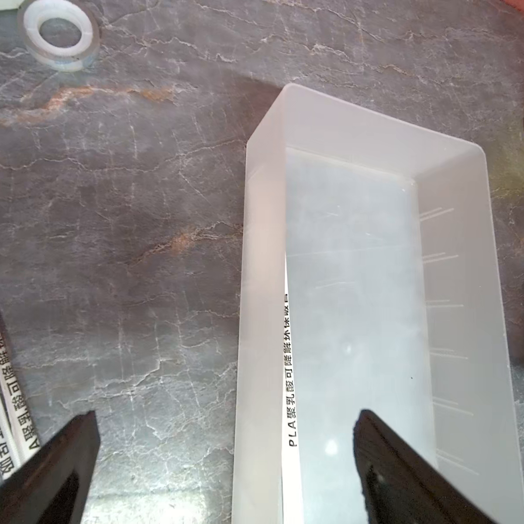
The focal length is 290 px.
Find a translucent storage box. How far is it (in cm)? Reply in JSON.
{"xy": [367, 202], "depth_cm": 24.8}
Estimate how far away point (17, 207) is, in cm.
17.1
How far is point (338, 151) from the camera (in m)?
0.234
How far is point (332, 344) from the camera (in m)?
0.215
